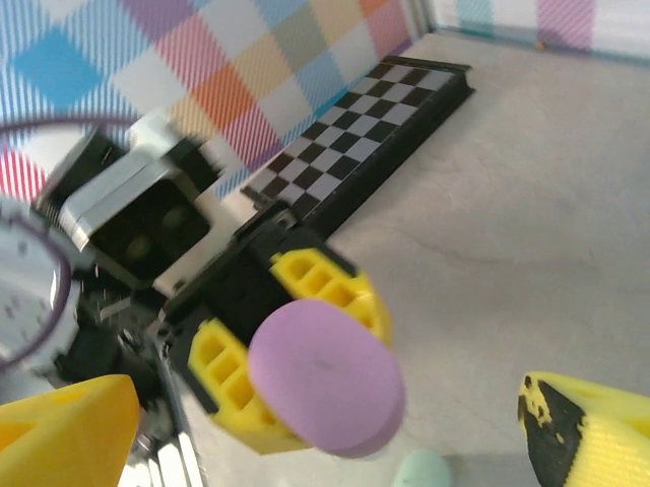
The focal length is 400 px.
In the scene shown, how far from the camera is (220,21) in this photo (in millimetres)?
643

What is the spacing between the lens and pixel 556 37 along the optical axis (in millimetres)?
598

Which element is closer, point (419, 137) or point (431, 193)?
point (431, 193)

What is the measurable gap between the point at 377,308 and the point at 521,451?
9.84 inches

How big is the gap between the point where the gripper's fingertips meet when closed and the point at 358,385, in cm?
4.1

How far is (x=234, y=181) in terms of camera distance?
2.625 ft

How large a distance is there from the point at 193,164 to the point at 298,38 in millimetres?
651

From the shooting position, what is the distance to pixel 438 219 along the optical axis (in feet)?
1.613

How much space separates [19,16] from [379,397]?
0.676 m

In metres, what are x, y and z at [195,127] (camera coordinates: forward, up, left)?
(0.709, 0.210, 0.222)

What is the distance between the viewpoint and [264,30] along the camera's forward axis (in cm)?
68.3

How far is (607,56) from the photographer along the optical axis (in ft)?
1.806

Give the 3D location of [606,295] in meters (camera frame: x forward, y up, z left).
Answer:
(0.357, -0.046, -0.259)

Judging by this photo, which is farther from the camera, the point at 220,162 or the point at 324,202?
the point at 220,162

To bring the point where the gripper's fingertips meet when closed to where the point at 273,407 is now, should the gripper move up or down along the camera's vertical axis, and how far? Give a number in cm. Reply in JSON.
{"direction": "down", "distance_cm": 2.0}

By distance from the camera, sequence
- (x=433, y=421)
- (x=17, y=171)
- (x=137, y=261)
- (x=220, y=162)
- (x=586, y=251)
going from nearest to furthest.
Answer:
(x=137, y=261), (x=433, y=421), (x=586, y=251), (x=17, y=171), (x=220, y=162)

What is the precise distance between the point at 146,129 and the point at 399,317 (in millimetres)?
335

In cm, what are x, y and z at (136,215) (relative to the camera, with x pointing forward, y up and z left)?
(14.1, 1.0, 6.5)

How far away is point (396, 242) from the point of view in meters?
0.497

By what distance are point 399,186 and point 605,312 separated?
288mm

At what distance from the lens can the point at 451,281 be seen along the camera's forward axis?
434 mm

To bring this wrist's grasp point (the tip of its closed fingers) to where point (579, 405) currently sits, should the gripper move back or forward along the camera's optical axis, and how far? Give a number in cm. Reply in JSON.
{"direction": "back", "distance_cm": 2.1}

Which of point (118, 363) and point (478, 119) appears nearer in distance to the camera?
point (118, 363)

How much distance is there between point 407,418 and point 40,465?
0.353 metres

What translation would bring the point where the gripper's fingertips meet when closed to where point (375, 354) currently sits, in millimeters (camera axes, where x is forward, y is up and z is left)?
(41, -2, -17)

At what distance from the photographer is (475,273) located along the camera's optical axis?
1.398ft

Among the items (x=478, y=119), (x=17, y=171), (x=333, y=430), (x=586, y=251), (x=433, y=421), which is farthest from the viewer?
(x=17, y=171)
